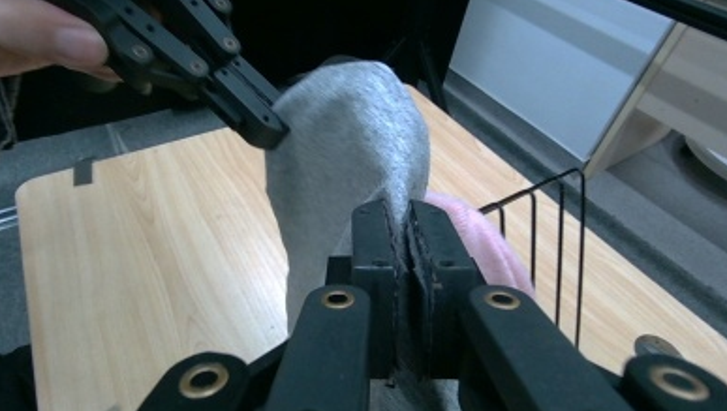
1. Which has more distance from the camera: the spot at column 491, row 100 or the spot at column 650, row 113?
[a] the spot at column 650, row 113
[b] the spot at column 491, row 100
b
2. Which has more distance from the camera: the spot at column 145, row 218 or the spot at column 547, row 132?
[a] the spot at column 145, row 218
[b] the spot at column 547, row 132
b
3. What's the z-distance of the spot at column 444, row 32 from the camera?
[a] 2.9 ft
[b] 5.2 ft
b
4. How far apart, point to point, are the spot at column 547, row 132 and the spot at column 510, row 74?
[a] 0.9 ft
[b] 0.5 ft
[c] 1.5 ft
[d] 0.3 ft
a
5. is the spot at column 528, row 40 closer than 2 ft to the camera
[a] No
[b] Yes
a
